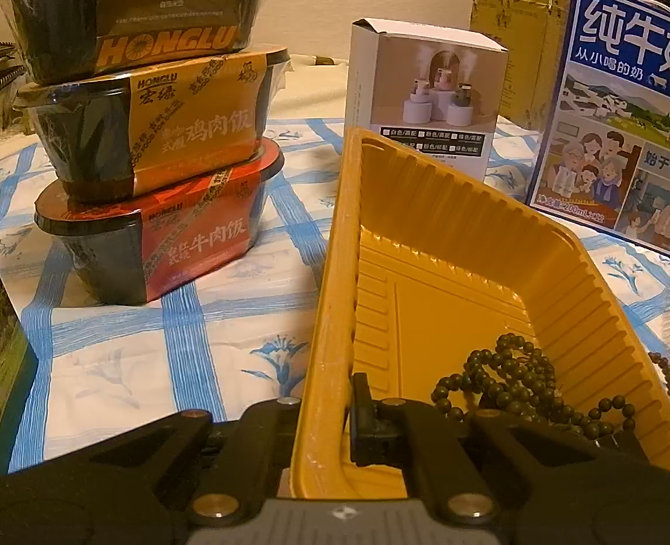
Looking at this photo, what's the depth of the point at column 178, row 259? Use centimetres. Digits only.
30.5
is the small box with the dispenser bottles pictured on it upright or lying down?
It's standing upright.
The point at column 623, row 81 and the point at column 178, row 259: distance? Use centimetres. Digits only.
47.1
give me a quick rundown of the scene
A yellow plastic tray with dark beads in it sits in front of the gripper on a white and blue patterned tablecloth. To the left is a stack of three packaged meal tubs with black, orange and red on them. Behind the tray are a small box showing dispenser bottles and a blue carton with Chinese text and cartoon people.
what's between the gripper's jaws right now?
the rim of the yellow tray
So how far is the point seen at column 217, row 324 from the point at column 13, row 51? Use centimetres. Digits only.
92.7
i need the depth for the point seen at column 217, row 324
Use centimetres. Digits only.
29.2
